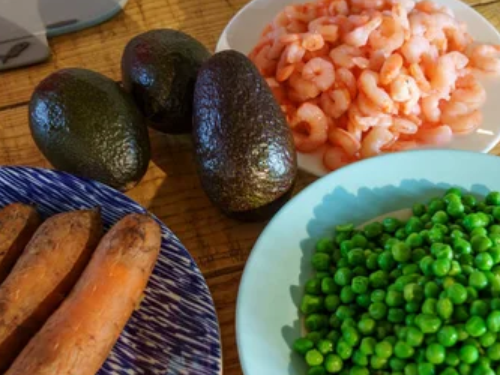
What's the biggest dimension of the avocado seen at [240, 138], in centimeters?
9.0

